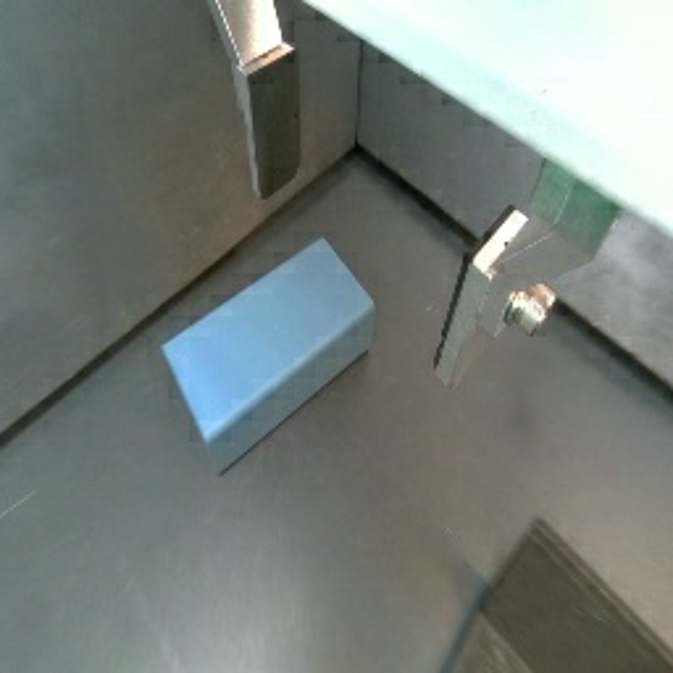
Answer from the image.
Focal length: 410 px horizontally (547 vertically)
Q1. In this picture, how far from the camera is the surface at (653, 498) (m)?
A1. Its depth is about 0.21 m.

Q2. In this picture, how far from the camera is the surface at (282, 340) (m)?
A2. Its depth is about 0.21 m.

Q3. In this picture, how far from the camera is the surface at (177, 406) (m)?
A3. Its depth is about 0.22 m.

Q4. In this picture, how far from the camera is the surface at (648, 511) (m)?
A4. Its depth is about 0.21 m.

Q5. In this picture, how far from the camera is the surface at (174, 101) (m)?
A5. Its depth is about 0.24 m.

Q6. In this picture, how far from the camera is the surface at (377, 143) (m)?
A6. Its depth is about 0.31 m.

